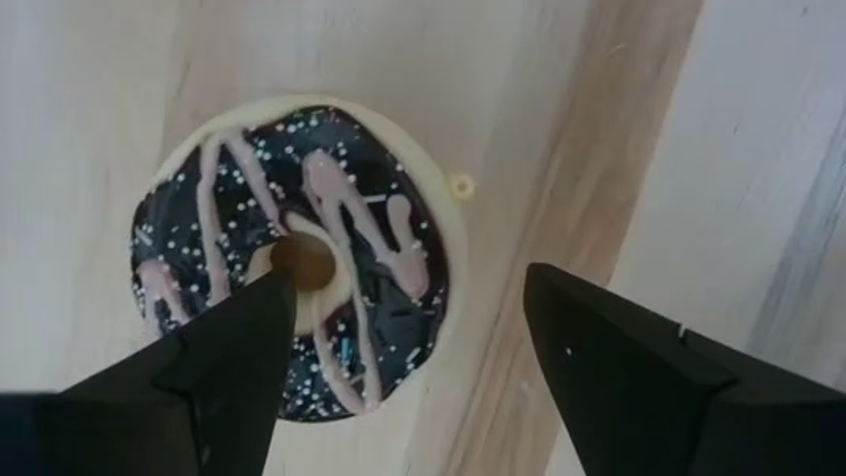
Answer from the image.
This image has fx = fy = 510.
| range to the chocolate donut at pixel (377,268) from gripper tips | 10 millimetres. |
